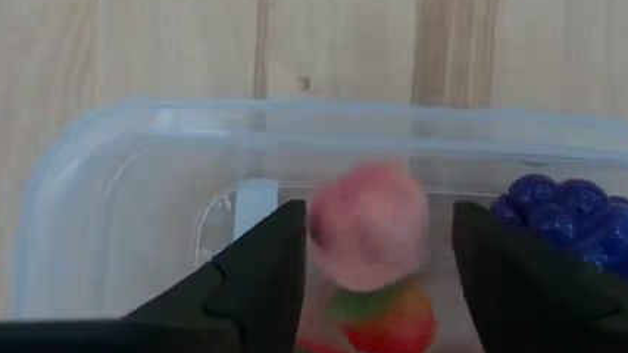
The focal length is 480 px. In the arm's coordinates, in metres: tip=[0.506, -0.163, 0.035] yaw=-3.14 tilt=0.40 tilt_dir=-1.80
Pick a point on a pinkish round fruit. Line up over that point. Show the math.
Pinkish round fruit: at (368, 224)
Spot straight below the gripper: (382, 224)
Error right in the image ≈ -0.004 m
Error up in the image ≈ 0.000 m
Image right, in the arm's axes = (cos(yaw), sin(yaw)) = (cos(-3.14), sin(-3.14)) = (-1.000, -0.002)
Image up, in the arm's axes = (-sin(yaw), cos(yaw)) = (0.002, -1.000)
Move = error right · image right + error up · image up = -0.004 · (-1.000, -0.002) + 0.000 · (0.002, -1.000) = (0.004, 0.000) m
Goal = tip + move = (0.506, -0.163) + (0.004, 0.000) = (0.510, -0.163) m
Length of the move = √(0.004² + 0.000²) = 0.004 m
Lined up already (within 0.02 m)? 0.004 < 0.02, so yes
